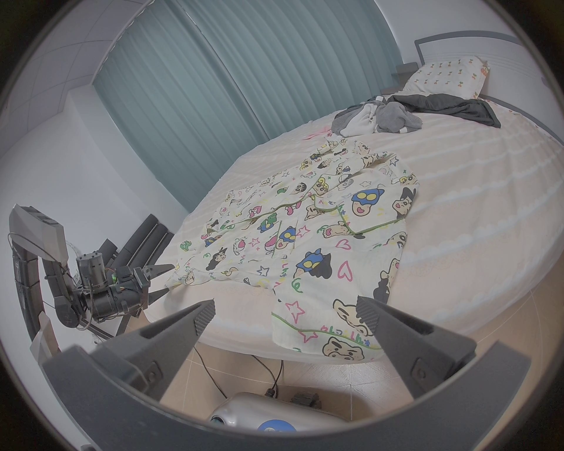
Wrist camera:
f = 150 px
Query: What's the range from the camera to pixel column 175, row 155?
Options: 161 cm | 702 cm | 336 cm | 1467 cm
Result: 161 cm
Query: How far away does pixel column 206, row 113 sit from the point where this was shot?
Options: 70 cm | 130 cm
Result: 130 cm
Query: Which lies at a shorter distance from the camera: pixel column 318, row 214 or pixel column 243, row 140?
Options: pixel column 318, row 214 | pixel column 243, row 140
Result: pixel column 318, row 214
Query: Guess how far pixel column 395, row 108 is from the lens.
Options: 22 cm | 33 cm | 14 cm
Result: 33 cm
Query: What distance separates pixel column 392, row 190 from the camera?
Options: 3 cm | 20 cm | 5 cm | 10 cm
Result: 20 cm
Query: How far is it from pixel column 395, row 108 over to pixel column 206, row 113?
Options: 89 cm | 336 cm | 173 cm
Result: 173 cm
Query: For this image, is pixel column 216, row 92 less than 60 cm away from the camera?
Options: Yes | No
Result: No
